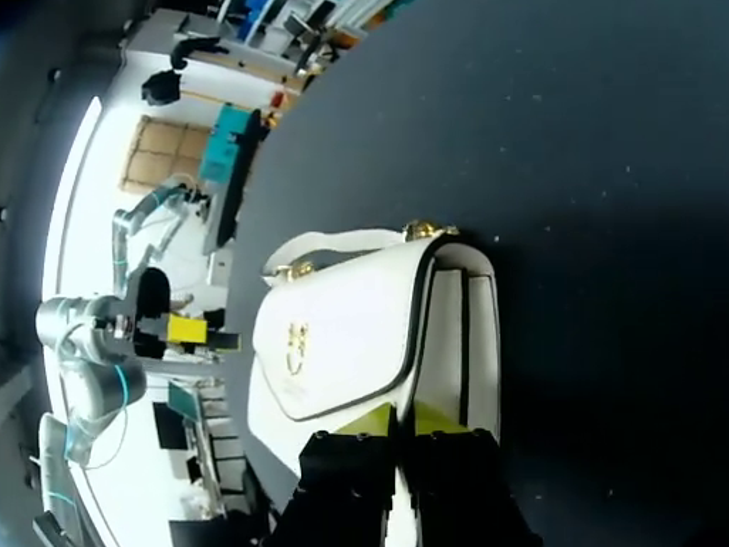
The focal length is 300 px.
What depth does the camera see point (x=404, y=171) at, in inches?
7.9 in
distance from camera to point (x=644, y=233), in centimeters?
7.5 cm
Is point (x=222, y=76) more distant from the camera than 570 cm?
no
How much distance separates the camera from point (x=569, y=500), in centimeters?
7.5 cm
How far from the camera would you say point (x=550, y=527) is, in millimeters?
76 mm
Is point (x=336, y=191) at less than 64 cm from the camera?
yes
